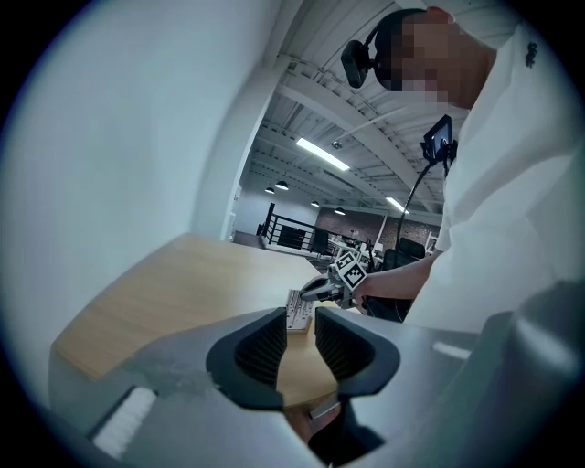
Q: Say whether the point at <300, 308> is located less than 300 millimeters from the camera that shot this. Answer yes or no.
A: No
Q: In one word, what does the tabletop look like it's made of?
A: Wood
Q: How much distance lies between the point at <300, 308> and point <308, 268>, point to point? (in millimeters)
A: 640 millimeters
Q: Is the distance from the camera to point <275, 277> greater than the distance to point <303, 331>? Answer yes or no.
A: Yes
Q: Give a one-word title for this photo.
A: Teleoperation
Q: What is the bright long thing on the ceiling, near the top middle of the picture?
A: a fluorescent light
